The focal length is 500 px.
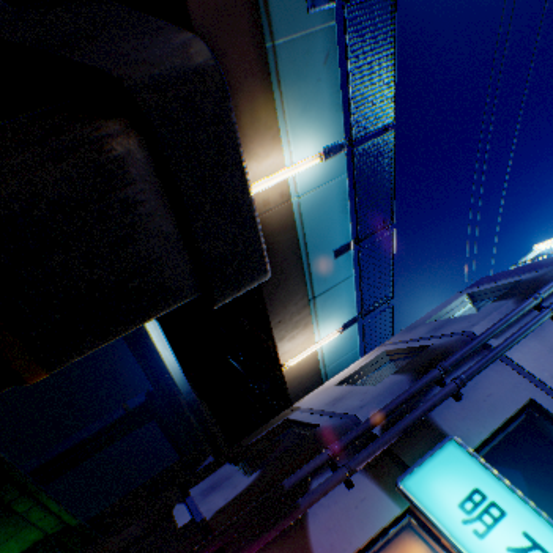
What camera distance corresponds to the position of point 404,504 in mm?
7193

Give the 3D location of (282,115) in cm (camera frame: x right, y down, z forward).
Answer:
(19, -277, 957)

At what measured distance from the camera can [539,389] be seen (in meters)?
8.27

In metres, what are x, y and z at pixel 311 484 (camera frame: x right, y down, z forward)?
(0.56, 3.37, 7.75)

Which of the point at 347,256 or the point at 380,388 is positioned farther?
the point at 347,256

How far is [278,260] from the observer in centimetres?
1120

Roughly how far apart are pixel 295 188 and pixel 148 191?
337 centimetres

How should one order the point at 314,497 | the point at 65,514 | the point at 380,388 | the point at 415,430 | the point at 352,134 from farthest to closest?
the point at 65,514
the point at 352,134
the point at 380,388
the point at 415,430
the point at 314,497

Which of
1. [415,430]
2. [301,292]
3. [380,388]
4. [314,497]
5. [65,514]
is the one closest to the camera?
[314,497]

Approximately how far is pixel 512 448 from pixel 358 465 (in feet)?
9.95

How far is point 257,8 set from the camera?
8478mm

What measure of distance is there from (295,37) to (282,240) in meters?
3.72

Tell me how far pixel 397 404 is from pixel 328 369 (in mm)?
6167

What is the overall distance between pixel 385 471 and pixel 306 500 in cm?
141

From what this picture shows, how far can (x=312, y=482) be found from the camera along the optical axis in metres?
7.77

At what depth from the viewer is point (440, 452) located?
25.1 feet

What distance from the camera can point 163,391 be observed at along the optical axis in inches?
1562

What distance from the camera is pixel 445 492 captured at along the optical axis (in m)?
7.12

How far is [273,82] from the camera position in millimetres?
9173

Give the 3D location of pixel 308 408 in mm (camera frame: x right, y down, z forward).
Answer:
(721, 2979, 10962)

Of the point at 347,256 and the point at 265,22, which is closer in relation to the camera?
the point at 265,22

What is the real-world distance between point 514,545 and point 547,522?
641mm

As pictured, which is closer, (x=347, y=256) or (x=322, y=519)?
(x=322, y=519)
